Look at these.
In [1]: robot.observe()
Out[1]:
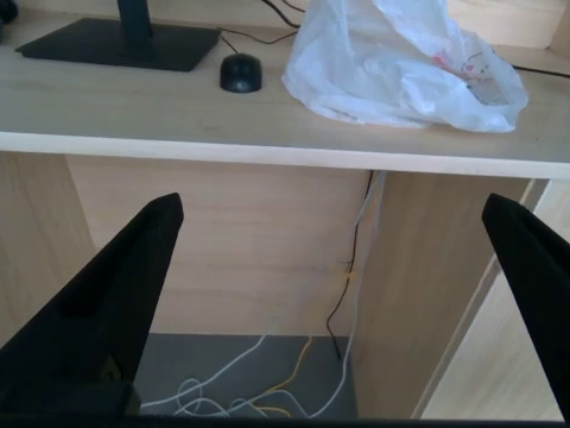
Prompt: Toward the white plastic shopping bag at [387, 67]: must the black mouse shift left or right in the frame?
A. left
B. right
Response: B.

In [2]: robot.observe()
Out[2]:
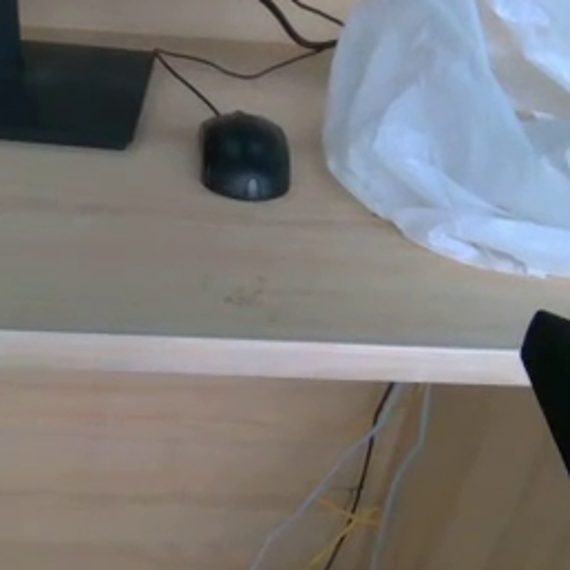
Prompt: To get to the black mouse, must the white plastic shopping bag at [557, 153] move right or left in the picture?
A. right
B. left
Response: B.

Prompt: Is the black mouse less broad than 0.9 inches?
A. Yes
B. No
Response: B.

